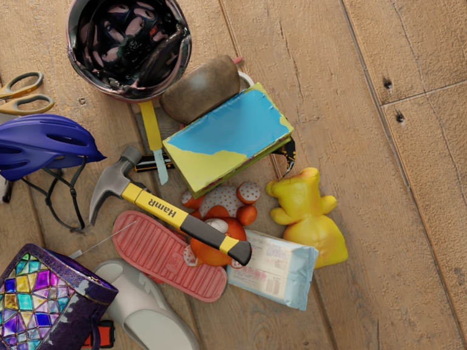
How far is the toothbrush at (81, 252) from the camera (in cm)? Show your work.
Edge pixels: (70, 258), (135, 220)
Physical span parallel to the image plane ≈ 14.3 cm
Span in the image = sqrt((135 - 70)^2 + (258 - 220)^2) = 75 px
Focal length ≈ 560 px
Depth = focal length * physical span / span in the image = 560 * 14.3 / 75 = 106.8 cm
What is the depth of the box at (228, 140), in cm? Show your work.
Edge pixels: (179, 170), (278, 108)
Physical span parallel to the image plane ≈ 22.0 cm
Span in the image = sqrt((278 - 179)^2 + (170 - 108)^2) = 117 px
Depth = focal length * physical span / span in the image = 560 * 22.0 / 117 = 105.3 cm
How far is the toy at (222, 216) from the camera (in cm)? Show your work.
Edge pixels: (222, 184), (221, 266)
Physical span parallel to the image plane ≈ 15.4 cm
Span in the image = sqrt((222 - 221)^2 + (266 - 184)^2) = 82 px
Depth = focal length * physical span / span in the image = 560 * 15.4 / 82 = 105.2 cm
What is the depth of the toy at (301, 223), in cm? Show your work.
Edge pixels: (302, 169), (337, 263)
Physical span parallel to the image plane ≈ 19.4 cm
Span in the image = sqrt((337 - 302)^2 + (263 - 169)^2) = 100 px
Depth = focal length * physical span / span in the image = 560 * 19.4 / 100 = 108.6 cm
